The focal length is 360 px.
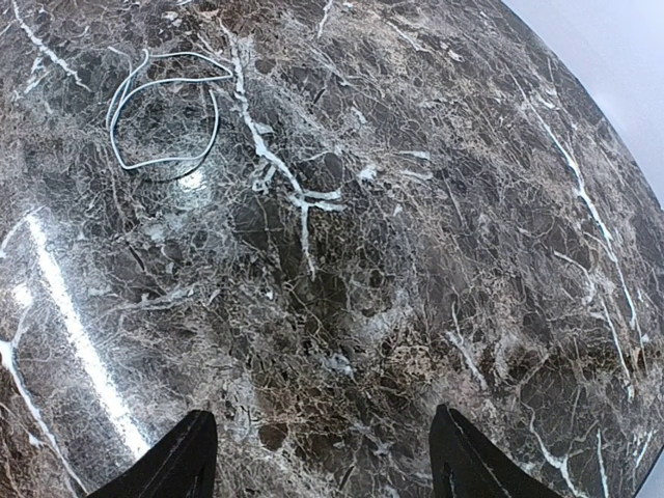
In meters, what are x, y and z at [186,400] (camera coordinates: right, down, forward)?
(-0.074, 0.082, 0.173)

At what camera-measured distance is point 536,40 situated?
1.045 ft

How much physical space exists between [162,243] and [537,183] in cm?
28.1

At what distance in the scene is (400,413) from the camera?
189 millimetres

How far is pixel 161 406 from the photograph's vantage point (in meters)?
0.169

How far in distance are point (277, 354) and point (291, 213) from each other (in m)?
0.082

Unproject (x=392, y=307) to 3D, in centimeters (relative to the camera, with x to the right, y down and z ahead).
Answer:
(4.1, 3.4, 20.5)

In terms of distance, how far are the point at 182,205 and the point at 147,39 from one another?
0.528 ft

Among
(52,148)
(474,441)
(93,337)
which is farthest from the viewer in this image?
(52,148)

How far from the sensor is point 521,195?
0.245 meters

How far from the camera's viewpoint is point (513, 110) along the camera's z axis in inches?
10.65

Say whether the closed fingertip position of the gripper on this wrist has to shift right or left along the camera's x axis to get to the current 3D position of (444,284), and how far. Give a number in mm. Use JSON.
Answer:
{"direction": "right", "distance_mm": 76}

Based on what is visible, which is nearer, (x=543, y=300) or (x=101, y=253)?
(x=101, y=253)

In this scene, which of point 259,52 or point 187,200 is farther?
point 259,52

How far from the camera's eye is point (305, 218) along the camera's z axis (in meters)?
0.212

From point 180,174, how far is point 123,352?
112 millimetres

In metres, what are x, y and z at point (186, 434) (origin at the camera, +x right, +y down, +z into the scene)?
(-0.034, 0.047, 0.077)

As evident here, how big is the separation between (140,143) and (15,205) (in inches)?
4.12

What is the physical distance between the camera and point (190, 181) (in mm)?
207

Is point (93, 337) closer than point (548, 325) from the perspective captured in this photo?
Yes

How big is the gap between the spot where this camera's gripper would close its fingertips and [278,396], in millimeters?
96

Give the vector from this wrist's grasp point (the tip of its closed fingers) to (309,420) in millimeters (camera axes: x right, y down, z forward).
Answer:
(-7, 42, 87)

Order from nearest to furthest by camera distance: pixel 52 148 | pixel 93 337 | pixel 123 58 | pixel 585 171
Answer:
pixel 93 337
pixel 52 148
pixel 123 58
pixel 585 171

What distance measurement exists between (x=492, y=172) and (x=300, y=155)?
0.145m

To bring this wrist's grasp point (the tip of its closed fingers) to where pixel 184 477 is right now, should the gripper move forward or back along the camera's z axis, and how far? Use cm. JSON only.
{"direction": "back", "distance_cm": 2.0}

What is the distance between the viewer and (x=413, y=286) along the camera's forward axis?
0.691ft

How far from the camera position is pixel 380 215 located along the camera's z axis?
22.0 centimetres
